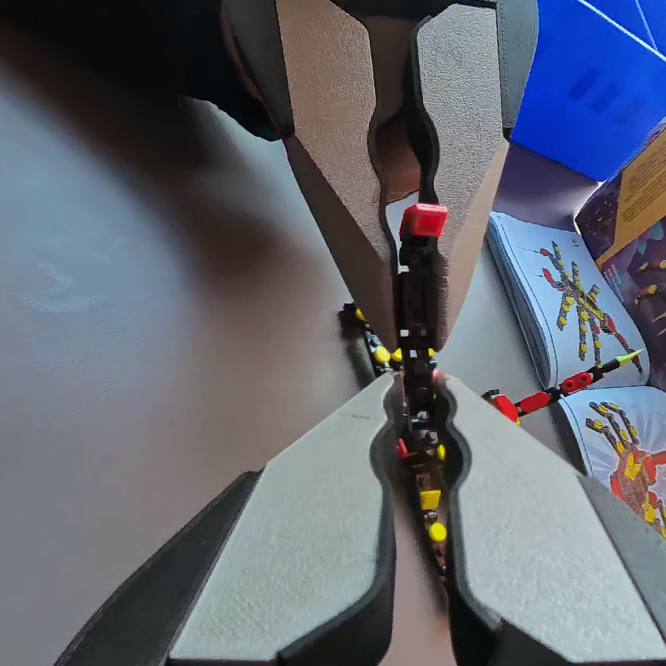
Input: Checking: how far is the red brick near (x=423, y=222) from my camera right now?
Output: It's about 5.1 in away.
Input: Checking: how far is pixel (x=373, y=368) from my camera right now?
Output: It's about 9.8 in away.
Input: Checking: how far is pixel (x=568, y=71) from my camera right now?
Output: It's about 14.4 in away.
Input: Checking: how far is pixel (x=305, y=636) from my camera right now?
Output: It's about 2.4 in away.
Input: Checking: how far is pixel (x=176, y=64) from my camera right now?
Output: It's about 10.7 in away.
